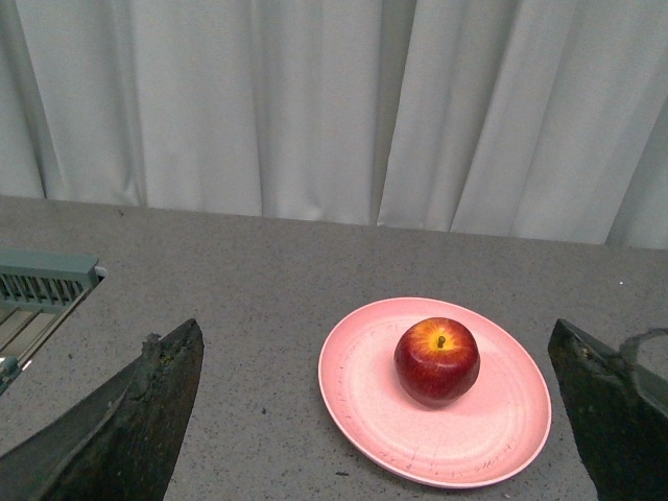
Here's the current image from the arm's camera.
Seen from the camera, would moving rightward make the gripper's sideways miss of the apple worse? no
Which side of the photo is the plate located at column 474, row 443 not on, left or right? left
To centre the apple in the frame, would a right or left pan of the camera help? right
